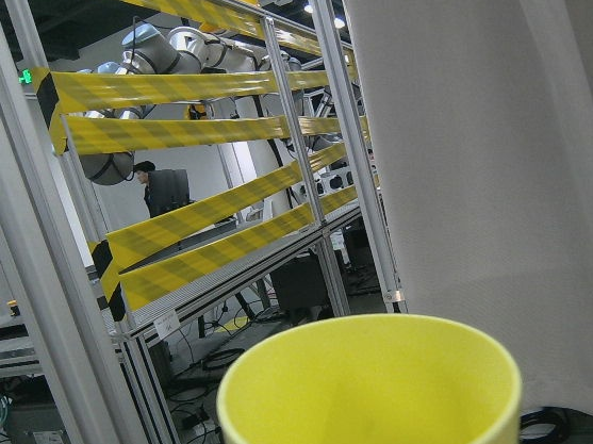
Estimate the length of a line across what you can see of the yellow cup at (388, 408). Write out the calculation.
Real size ≈ 6.7 cm
Edge pixels: (218, 408), (517, 408)
Size in the image = 517 - 218 = 299 px
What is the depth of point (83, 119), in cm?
113.3
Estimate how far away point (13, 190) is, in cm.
27.1
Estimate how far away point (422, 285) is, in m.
0.834
